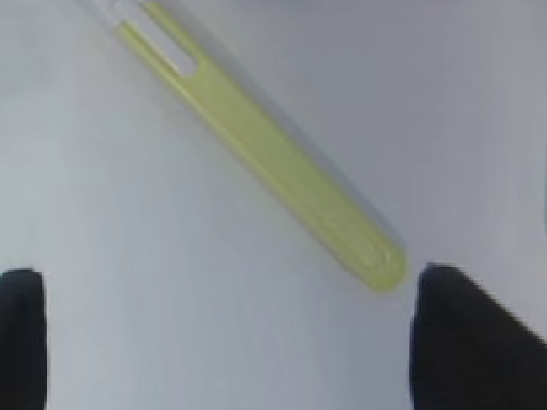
Is there a slim yellow strip in view? Answer in JSON.
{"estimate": true}

How far from pixel column 377, row 39 is pixel column 70, row 100, in inches? Answer in JSON.
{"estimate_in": 3.7}

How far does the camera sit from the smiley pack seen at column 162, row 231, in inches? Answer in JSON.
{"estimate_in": null}

What's the z-distance of pixel column 323, row 193 from the camera, in inches? Answer in JSON.
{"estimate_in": 10.0}

